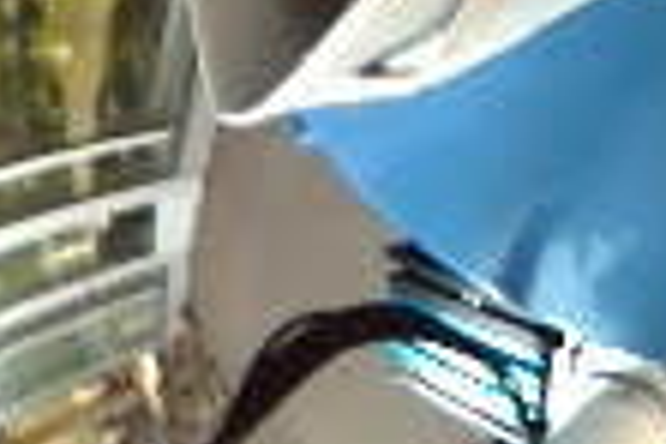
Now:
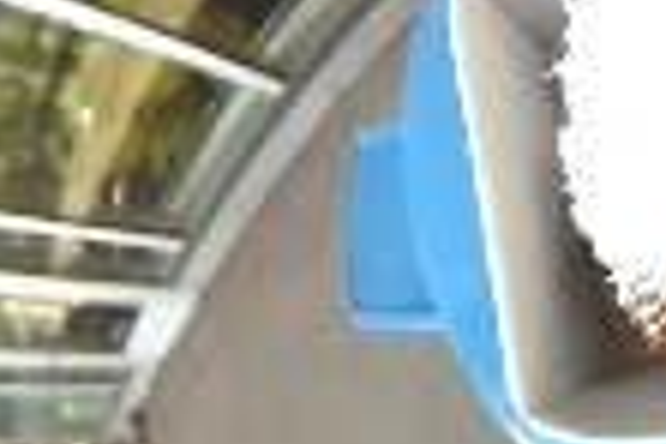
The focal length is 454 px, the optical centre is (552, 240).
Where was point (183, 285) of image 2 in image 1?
[184, 169]
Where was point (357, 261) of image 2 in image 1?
hidden
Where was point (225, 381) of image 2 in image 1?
[245, 245]
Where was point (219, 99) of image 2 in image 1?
out of view
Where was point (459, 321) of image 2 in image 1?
hidden
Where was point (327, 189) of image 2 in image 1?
hidden
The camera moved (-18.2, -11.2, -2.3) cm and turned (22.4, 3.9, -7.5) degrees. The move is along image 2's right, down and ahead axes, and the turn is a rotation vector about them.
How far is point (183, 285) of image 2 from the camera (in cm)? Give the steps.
In image 1: (184, 169)
Lens distortion: too large to triangulate
Estimated depth ≈ 205.8 cm
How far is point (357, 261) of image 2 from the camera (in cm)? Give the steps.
In image 1: hidden, so can't triangulate
Estimated depth ≈ 99.1 cm
